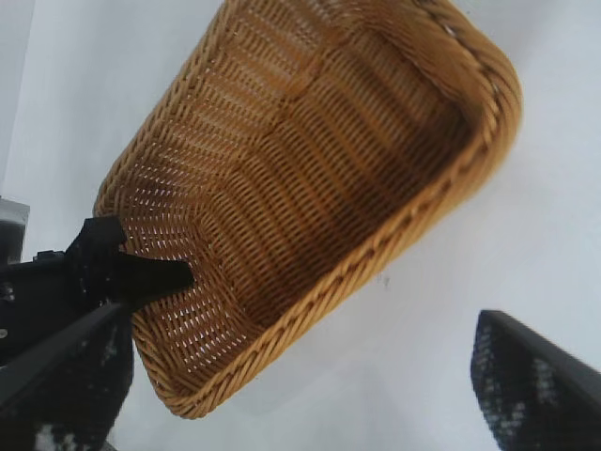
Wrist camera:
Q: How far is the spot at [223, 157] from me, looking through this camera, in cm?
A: 36.3 cm
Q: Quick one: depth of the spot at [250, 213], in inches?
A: 14.3 in
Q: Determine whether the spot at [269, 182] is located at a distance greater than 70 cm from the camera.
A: No
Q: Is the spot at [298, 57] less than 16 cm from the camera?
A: No
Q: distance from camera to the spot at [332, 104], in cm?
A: 33.2 cm
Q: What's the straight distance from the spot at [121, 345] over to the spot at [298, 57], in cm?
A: 26.3 cm
